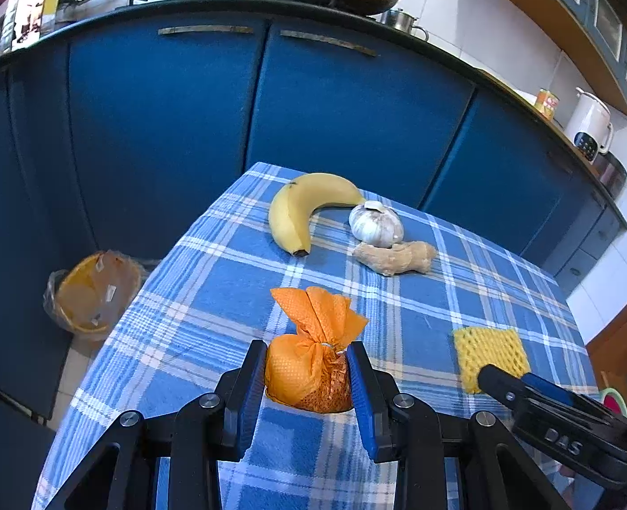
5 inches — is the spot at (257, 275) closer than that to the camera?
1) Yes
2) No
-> 2
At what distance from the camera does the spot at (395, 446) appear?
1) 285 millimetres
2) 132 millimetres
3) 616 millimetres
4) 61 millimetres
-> 4
